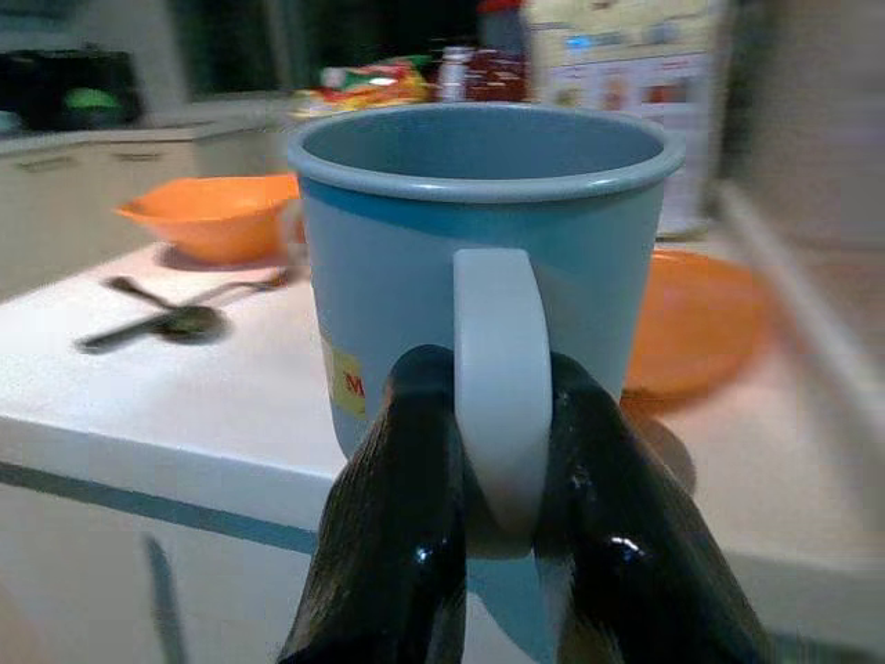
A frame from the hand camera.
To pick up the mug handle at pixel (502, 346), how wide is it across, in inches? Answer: approx. 0.5 in
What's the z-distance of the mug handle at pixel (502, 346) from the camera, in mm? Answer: approx. 73 mm
